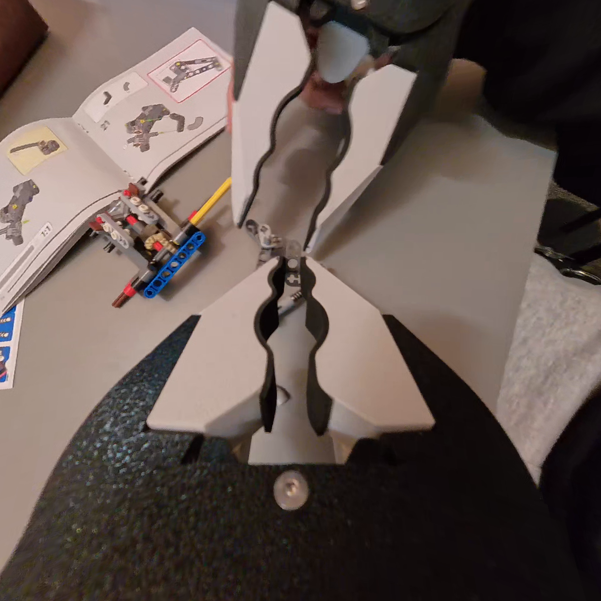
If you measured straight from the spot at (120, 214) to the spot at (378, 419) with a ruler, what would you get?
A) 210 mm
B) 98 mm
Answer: A) 210 mm
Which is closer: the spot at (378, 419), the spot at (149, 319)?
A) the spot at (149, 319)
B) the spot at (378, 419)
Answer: B) the spot at (378, 419)
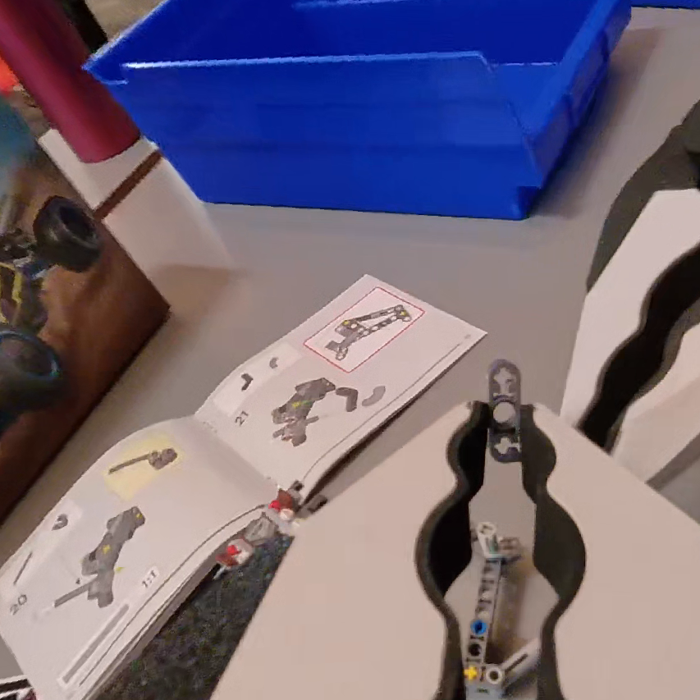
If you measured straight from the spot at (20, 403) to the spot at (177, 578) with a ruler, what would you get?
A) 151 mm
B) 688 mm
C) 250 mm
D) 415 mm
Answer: A) 151 mm
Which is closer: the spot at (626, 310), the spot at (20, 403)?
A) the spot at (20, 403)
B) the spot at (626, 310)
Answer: B) the spot at (626, 310)
